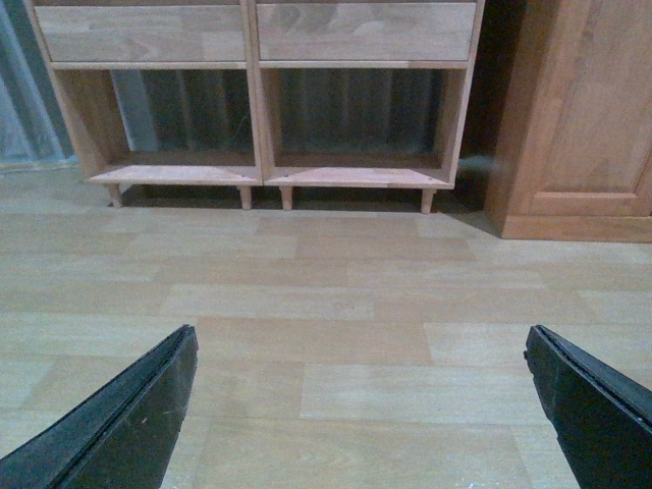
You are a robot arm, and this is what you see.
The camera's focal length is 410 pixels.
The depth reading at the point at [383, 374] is 30 inches.
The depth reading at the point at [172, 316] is 35 inches.
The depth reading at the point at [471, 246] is 45 inches.
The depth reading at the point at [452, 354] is 32 inches.
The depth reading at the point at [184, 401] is 4 inches.
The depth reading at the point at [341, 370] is 30 inches.
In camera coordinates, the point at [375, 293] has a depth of 38 inches.
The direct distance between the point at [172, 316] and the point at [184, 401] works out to 34 inches.
